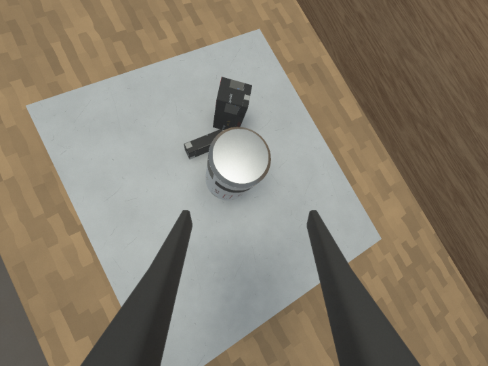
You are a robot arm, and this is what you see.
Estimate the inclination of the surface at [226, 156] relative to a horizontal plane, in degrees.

0

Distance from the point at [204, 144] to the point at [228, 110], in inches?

2.3

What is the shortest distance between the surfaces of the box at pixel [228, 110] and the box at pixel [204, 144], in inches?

0.4

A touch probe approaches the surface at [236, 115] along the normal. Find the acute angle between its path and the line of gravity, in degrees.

90

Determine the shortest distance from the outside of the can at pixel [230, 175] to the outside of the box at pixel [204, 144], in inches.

0.7

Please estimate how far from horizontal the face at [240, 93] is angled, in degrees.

0

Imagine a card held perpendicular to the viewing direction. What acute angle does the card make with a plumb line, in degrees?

75

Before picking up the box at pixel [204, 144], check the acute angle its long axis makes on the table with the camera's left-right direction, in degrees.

27

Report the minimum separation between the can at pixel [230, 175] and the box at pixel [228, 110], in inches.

1.7

